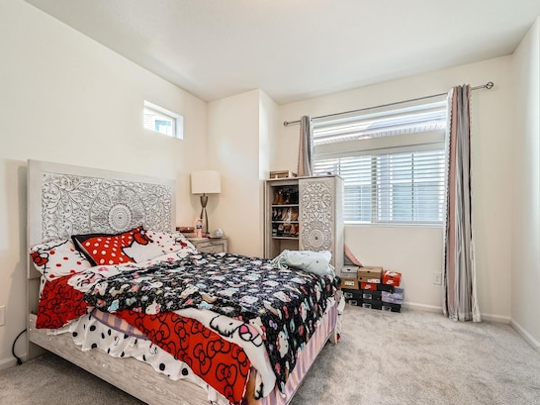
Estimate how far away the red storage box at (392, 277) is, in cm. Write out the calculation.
Edges: (381, 279), (401, 279)
Actual span ≈ 22.0 cm
Span in pixels = 401 - 381 = 20 px
Focal length ≈ 270 px
Depth = focal length * actual span / span in pixels = 270 * 22.0 / 20 = 297.0 cm
